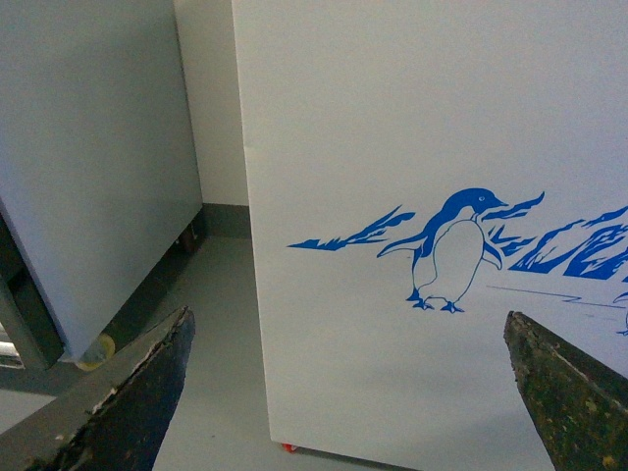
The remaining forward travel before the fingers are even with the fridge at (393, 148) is 9.2 inches.
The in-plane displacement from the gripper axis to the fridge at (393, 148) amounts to 2.2 inches to the right and 0.9 inches down.
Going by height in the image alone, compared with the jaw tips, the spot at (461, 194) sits higher.
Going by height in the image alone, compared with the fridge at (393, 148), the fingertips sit lower.
